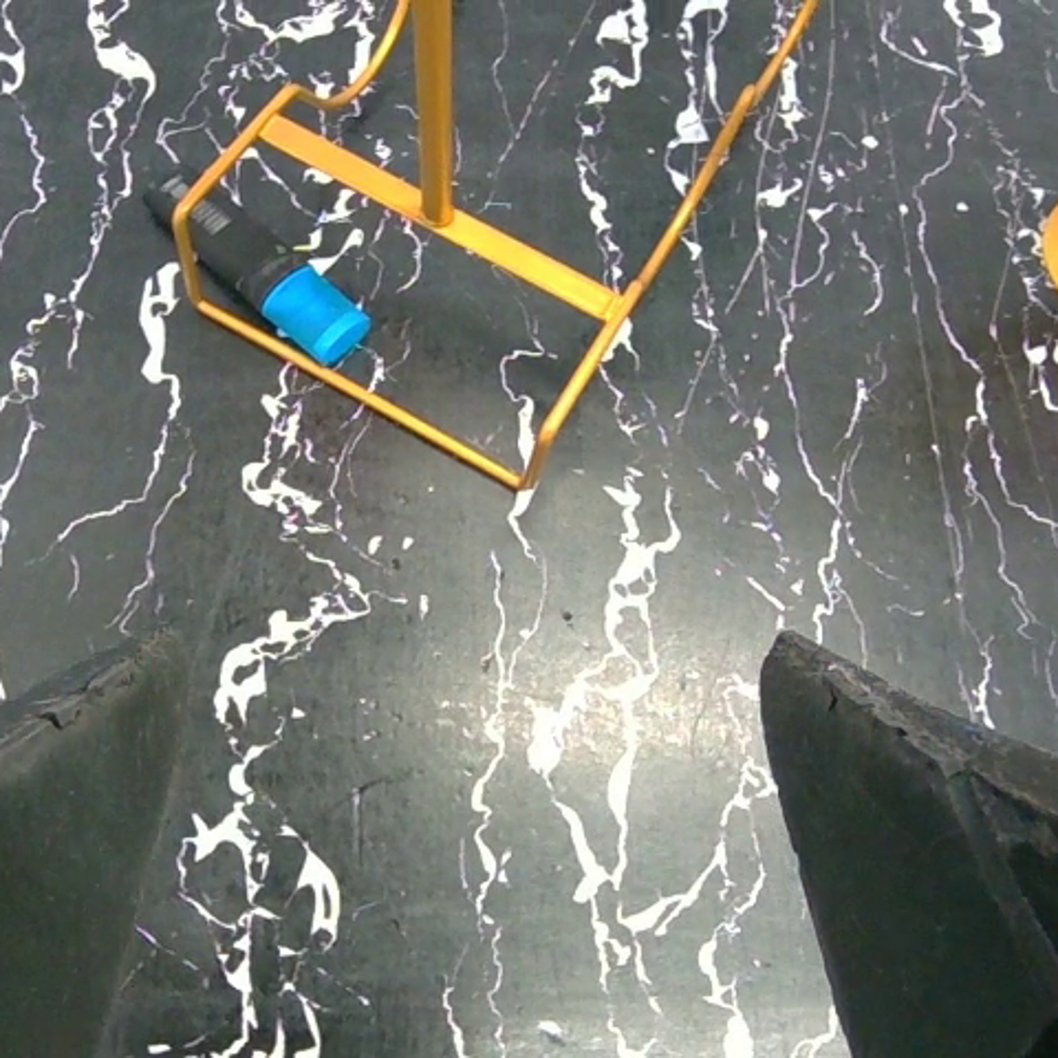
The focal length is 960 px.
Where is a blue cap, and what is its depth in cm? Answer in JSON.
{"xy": [307, 307], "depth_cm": 35.4}
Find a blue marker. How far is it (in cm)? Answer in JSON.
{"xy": [241, 252], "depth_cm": 36.0}
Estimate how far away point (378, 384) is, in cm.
36.3
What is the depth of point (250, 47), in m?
0.41
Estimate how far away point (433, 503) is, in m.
0.35
